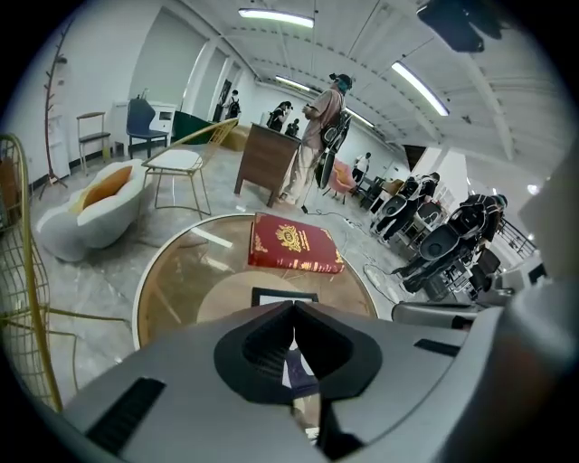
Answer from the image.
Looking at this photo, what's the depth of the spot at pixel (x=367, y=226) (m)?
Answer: 2.47m
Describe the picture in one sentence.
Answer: A wide-angle view from a gripper shows a red book with gold decoration on a round table, in a bright room with assorted chairs and several people wearing dark gear on their backs.
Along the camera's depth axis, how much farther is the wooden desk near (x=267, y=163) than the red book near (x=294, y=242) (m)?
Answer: 0.81m
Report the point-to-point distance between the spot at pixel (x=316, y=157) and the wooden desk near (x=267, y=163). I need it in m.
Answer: 0.52m
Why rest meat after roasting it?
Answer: Resting lets the juices settle back through the meat, so less runs out when it is cut.
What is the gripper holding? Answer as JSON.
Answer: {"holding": null}
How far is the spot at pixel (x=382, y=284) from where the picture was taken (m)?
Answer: 1.24m
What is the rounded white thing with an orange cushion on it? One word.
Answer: Chair
